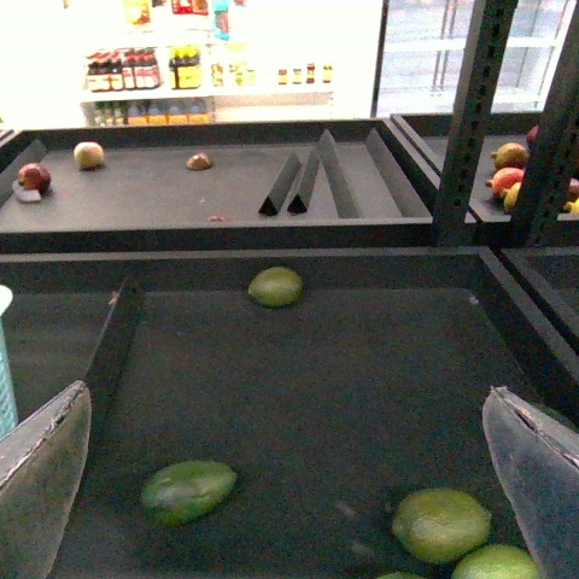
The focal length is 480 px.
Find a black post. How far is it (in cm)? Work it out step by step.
Location: (477, 111)
Opposite edges: (453, 117), (486, 124)
Span in pixels = √((486 − 453)² + (124 − 117)²) = 34 px
Real span ≈ 5.3 cm
Depth = focal length × real span ÷ span in pixels = 480 × 5.3 ÷ 34 = 74.8 cm
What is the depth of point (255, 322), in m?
0.797
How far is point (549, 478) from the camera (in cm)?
8.1
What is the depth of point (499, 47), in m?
0.679
